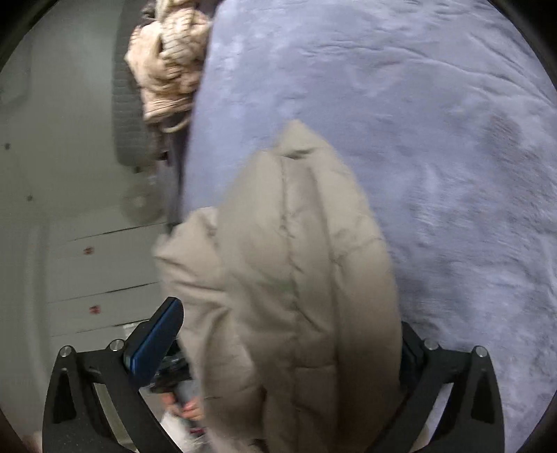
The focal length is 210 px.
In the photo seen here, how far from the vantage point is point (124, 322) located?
164.6 centimetres

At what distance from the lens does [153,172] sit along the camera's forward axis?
1881mm

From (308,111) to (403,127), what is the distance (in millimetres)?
75

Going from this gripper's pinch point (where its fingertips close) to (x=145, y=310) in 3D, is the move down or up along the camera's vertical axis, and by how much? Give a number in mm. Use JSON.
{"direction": "down", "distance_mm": 696}

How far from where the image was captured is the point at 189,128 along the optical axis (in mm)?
596

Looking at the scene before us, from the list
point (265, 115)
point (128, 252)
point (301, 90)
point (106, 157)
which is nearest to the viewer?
point (301, 90)

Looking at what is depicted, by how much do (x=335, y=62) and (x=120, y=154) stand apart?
6.823 ft

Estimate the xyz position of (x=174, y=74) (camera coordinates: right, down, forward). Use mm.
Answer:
(-276, -443, 408)

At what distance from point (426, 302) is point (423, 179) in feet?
0.19

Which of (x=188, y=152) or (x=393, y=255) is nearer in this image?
(x=393, y=255)

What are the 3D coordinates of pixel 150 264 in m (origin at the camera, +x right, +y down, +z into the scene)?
(-1.273, 0.273, 1.904)

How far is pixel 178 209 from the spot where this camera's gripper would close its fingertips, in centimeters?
93.5

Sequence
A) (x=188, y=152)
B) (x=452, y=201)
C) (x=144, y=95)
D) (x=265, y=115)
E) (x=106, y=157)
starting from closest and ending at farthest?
(x=452, y=201), (x=265, y=115), (x=144, y=95), (x=188, y=152), (x=106, y=157)

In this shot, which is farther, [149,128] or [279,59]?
[149,128]

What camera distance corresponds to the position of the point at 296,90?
0.14 meters

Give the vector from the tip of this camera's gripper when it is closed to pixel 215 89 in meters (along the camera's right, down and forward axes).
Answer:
(-0.113, -0.310, 0.186)

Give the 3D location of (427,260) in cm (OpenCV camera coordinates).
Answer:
(6.9, 1.0, 8.0)

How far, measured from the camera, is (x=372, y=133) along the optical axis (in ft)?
0.31

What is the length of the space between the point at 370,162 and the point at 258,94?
0.15m

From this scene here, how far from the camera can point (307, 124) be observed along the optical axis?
13.6 cm

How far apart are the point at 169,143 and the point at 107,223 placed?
1817 millimetres

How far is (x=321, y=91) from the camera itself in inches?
4.59

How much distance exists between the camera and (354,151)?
107 millimetres

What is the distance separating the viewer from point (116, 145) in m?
1.35

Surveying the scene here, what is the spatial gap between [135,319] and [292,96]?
2320 millimetres

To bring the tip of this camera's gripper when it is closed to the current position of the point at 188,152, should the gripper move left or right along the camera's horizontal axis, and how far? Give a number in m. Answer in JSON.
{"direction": "left", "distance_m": 0.290}
